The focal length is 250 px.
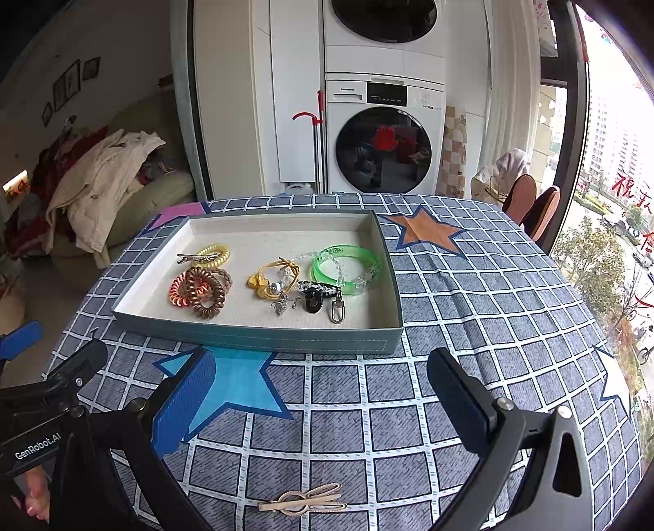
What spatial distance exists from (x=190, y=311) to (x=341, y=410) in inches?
7.10

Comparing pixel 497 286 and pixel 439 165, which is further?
pixel 439 165

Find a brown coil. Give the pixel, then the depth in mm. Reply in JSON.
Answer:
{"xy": [204, 292], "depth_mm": 250}

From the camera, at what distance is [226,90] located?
0.742 m

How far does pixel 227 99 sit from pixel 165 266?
859mm

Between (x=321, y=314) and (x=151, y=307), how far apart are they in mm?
201

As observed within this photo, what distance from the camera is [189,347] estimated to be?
0.210 meters

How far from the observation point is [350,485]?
12.2cm

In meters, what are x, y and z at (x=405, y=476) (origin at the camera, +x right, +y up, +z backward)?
(0.057, -0.132, -0.122)

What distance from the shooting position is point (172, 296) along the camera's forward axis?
9.65 inches

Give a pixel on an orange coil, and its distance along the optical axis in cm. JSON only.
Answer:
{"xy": [178, 292], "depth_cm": 25.3}

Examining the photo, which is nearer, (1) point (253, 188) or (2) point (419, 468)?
(2) point (419, 468)

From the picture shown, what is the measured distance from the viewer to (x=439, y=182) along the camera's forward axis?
1.222m

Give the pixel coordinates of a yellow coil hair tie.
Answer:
(213, 249)

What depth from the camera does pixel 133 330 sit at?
0.213 meters

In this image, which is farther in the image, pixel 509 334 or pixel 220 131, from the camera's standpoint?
pixel 220 131

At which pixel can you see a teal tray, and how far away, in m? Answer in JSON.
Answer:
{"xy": [254, 337], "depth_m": 0.194}

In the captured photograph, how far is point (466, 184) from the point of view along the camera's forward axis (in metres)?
1.230

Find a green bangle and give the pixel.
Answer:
[346,268]

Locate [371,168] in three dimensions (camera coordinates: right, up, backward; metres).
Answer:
(0.259, 0.562, -1.175)

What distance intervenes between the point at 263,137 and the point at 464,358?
3.618 ft

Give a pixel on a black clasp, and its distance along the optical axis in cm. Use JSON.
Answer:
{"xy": [317, 292], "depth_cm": 23.7}

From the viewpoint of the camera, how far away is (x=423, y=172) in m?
1.160
